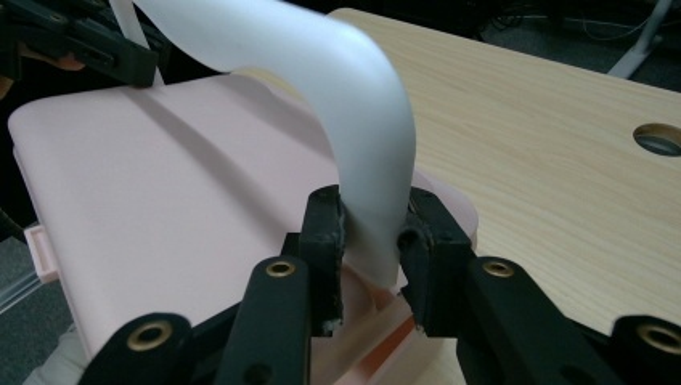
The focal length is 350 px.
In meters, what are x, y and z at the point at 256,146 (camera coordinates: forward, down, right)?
(0.182, -0.024, -0.044)

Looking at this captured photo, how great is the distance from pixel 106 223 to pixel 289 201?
68mm

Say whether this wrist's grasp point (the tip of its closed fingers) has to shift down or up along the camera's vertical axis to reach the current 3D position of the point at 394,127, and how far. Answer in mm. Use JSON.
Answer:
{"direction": "up", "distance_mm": 21}

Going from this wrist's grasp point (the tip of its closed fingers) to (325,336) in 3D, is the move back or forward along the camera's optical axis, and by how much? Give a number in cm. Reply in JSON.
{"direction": "back", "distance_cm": 3.3}

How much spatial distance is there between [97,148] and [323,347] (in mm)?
155

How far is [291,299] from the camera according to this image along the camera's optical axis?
0.202ft

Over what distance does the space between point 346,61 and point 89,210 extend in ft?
0.406

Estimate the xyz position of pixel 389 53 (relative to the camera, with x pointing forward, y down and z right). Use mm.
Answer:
(535, -212, 76)

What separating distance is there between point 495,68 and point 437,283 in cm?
47.5

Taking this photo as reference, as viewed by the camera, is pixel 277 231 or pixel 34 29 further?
pixel 34 29

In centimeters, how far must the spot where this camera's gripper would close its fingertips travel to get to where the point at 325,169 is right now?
6.0

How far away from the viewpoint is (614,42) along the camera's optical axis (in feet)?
4.814

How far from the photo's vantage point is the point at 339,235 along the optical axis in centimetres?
7.7

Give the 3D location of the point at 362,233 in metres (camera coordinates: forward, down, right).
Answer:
(0.095, 0.011, 0.006)

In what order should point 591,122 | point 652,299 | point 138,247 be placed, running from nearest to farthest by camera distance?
point 138,247 → point 652,299 → point 591,122

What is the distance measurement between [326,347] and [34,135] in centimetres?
18.9

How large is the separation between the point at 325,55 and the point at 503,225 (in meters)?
0.294

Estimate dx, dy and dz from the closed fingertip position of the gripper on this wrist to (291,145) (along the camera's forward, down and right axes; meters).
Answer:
(0.072, -0.031, -0.034)

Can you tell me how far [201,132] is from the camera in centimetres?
18.9

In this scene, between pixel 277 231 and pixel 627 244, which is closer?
pixel 277 231

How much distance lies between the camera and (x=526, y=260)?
29.5 centimetres

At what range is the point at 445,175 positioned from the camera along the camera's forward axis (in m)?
0.367

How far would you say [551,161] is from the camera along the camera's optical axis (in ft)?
1.170

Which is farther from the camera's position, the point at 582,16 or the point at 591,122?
the point at 582,16

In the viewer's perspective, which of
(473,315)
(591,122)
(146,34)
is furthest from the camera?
(591,122)

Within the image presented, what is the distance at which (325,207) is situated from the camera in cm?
8.8

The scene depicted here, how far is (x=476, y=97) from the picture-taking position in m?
0.439
